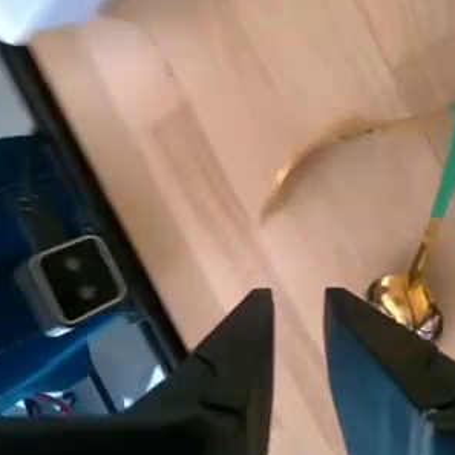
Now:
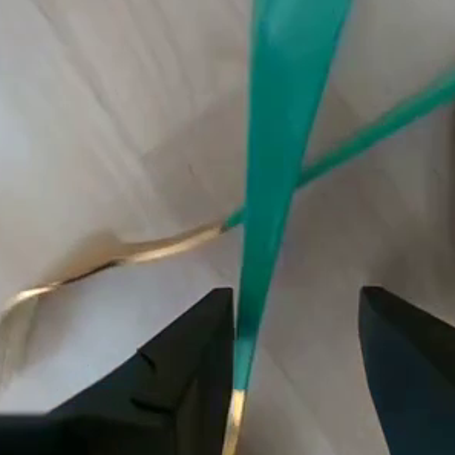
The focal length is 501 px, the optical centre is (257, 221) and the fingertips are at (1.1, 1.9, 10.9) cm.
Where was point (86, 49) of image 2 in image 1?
out of view
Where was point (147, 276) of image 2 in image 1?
[382, 144]
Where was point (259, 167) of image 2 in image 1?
out of view
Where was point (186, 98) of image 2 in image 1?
[428, 32]
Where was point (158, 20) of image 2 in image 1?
out of view
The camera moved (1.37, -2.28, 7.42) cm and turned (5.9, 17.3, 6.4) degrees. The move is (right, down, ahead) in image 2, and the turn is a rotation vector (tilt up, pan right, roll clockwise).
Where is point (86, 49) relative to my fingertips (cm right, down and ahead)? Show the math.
Same point in image 1: out of view, so can't triangulate
Estimated depth ≈ 11.2 cm
Right of the camera = (x − centre x) × depth ÷ focal length = (86 − 257) × 11.2 ÷ 501 = -3.8 cm
Down from the camera = (y − centre y) × depth ÷ focal length = (49 − 221) × 11.2 ÷ 501 = -3.8 cm
Offset = (right, down, depth) − fingertips = (-3.8, -3.8, 11.2) − (1.1, 1.9, 10.9) = (-4.9, -5.7, 0.3) cm
Between the fingers? no
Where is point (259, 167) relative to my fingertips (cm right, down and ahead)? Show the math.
Same point in image 1: out of view, so can't triangulate
Estimated depth ≈ 10.6 cm
Right of the camera = (x − centre x) × depth ÷ focal length = (259 − 257) × 10.6 ÷ 501 = 0.0 cm
Down from the camera = (y − centre y) × depth ÷ focal length = (167 − 221) × 10.6 ÷ 501 = -1.1 cm
Offset = (right, down, depth) − fingertips = (0.0, -1.1, 10.6) − (1.1, 1.9, 10.9) = (-1.1, -3.0, -0.3) cm
Between the fingers? no
